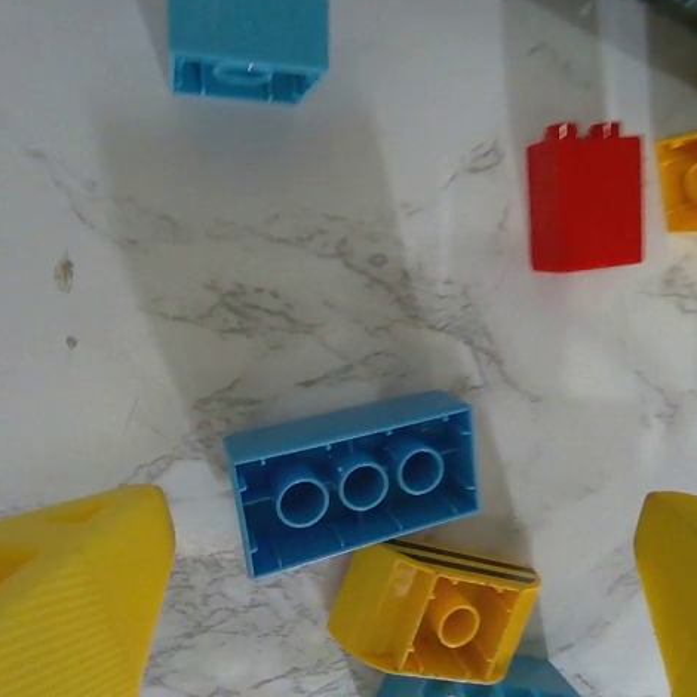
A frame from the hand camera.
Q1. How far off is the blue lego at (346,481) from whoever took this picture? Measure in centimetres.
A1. 15.4cm, roughly.

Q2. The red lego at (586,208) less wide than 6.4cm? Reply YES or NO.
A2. YES

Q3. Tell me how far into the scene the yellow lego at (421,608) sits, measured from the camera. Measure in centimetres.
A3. Maybe 15.9cm.

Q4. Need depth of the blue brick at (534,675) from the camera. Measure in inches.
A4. I'd say 7.6in.

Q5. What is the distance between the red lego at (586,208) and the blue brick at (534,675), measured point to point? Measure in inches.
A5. About 6.0in.

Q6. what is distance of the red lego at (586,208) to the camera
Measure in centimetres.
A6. Roughly 16.9cm.

